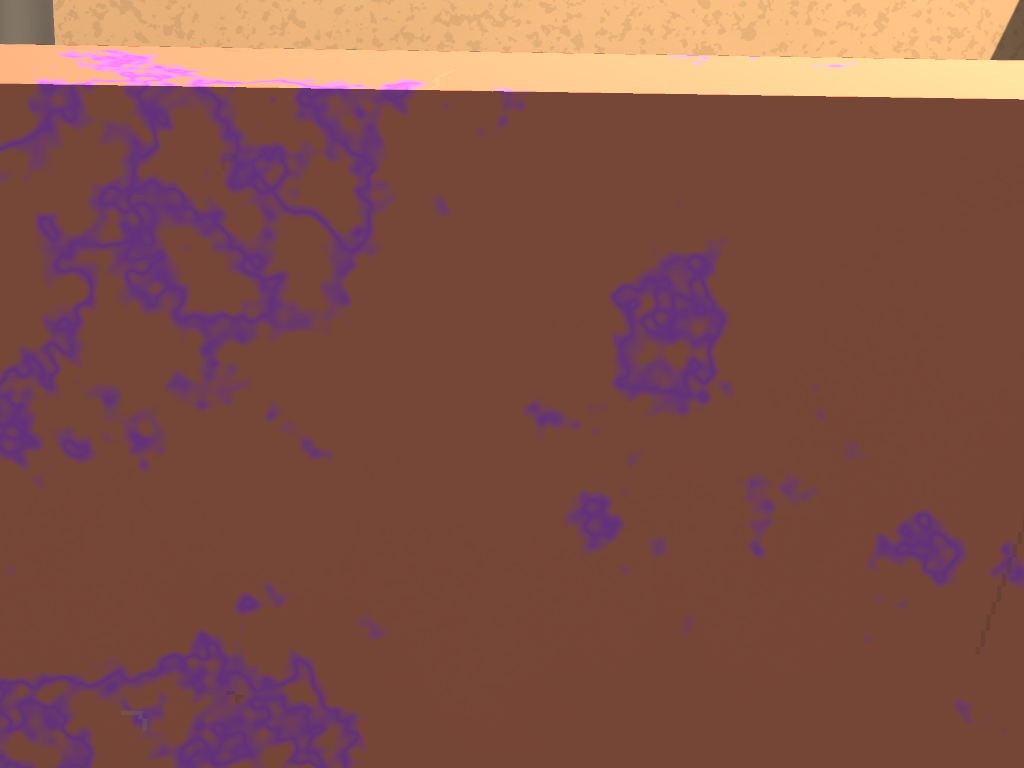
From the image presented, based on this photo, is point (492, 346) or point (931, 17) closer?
point (492, 346)

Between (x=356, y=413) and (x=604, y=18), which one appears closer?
(x=356, y=413)

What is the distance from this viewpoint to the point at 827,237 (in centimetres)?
42.4

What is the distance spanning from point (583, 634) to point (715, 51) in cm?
90.2

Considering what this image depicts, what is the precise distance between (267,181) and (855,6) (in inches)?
36.09

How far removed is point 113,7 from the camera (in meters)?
1.327

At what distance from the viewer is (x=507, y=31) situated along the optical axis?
1325mm

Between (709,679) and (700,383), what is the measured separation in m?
0.034

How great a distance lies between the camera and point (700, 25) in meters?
1.322

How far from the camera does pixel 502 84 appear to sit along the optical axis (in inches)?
16.57

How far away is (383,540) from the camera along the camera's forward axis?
1.415ft

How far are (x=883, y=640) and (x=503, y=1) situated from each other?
89.9cm

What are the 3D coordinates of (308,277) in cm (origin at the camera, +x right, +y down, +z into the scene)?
(-2.2, -1.1, 42.2)

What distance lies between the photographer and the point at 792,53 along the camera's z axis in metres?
1.324

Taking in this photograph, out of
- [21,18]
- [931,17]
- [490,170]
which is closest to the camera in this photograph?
[490,170]

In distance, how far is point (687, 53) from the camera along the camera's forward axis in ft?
4.348

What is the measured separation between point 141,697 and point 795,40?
0.910m

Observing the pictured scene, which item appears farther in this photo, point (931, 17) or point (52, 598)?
point (931, 17)

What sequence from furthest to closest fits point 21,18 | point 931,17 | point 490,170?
point 931,17 → point 21,18 → point 490,170

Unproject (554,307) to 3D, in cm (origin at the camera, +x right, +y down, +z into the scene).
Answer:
(0.5, -0.8, 42.5)

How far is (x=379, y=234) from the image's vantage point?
421 millimetres

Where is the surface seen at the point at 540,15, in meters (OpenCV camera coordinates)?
(0.010, -0.124, 1.323)

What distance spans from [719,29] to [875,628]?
0.898 meters
